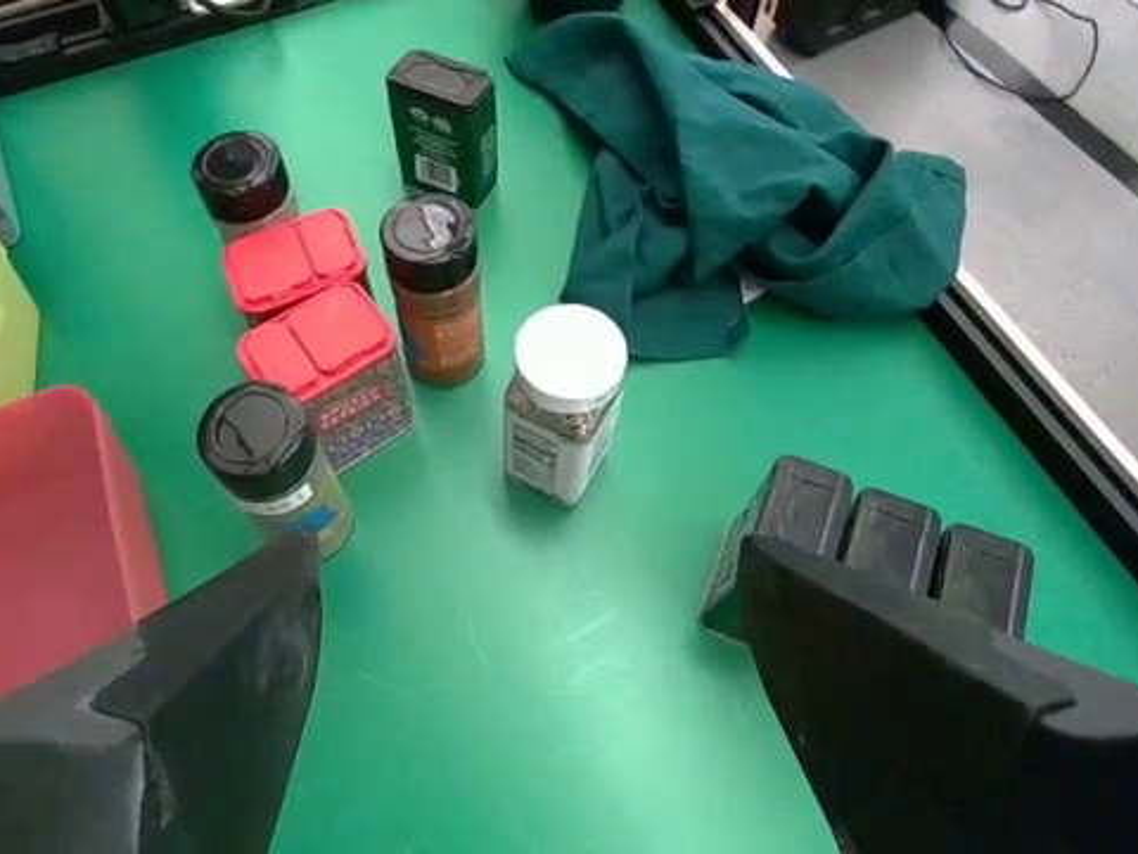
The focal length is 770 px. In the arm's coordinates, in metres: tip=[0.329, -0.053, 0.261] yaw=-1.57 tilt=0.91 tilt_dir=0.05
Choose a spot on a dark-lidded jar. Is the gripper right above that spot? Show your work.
Dark-lidded jar: pixel (259, 449)
Going straight down, the gripper lands at: (524, 788)
Error right in the picture ≈ -0.100 m
Error up in the picture ≈ 0.108 m
Picture right, in the arm's axes = (cos(yaw), sin(yaw)) = (cos(-1.57), sin(-1.57)) = (0.001, -1.000)
Picture up, in the arm's axes = (-sin(yaw), cos(yaw)) = (1.000, 0.001)
Move = error right × picture right + error up × picture up = -0.100 × (0.001, -1.000) + 0.108 × (1.000, 0.001) = (0.108, 0.100) m
New position = tip + move = (0.329, -0.053) + (0.108, 0.100) = (0.437, 0.047) m
Length of the move = √(0.108² + 0.100²) = 0.147 m
Lined up (within 0.02 m)? 0.147 ≥ 0.02, so no
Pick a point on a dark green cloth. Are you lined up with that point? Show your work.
Dark green cloth: pixel (750, 190)
Going straight down, the gripper lands at: (524, 788)
Error right in the picture ≈ 0.128 m
Error up in the picture ≈ 0.278 m
Picture right, in the arm's axes = (cos(yaw), sin(yaw)) = (cos(-1.57), sin(-1.57)) = (0.001, -1.000)
Picture up, in the arm's axes = (-sin(yaw), cos(yaw)) = (1.000, 0.001)
Move = error right × picture right + error up × picture up = 0.128 × (0.001, -1.000) + 0.278 × (1.000, 0.001) = (0.278, -0.128) m
New position = tip + move = (0.329, -0.053) + (0.278, -0.128) = (0.607, -0.181) m
Length of the move = √(0.278² + (-0.128)²) = 0.306 m
Lined up (within 0.02 m)? 0.306 ≥ 0.02, so no
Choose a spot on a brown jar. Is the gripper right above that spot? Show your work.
Brown jar: pixel (430, 238)
Going straight down, the gripper lands at: (524, 788)
Error right in the picture ≈ -0.036 m
Error up in the picture ≈ 0.212 m
Picture right, in the arm's axes = (cos(yaw), sin(yaw)) = (cos(-1.57), sin(-1.57)) = (0.001, -1.000)
Picture up, in the arm's axes = (-sin(yaw), cos(yaw)) = (1.000, 0.001)
Move = error right × picture right + error up × picture up = -0.036 × (0.001, -1.000) + 0.212 × (1.000, 0.001) = (0.212, 0.036) m
New position = tip + move = (0.329, -0.053) + (0.212, 0.036) = (0.541, -0.017) m
Length of the move = √(0.212² + 0.036²) = 0.215 m
Lined up (within 0.02 m)? 0.215 ≥ 0.02, so no
